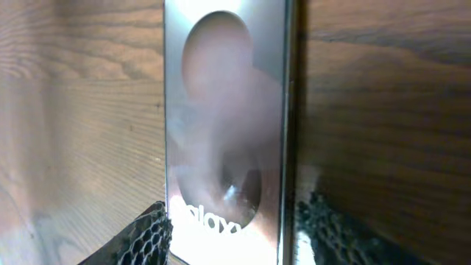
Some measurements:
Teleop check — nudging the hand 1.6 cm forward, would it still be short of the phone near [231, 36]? Yep
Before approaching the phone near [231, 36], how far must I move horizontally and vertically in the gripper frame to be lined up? 0.1 cm left, 6.6 cm up
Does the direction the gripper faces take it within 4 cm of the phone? Nope
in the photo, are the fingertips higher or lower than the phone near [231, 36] Lower
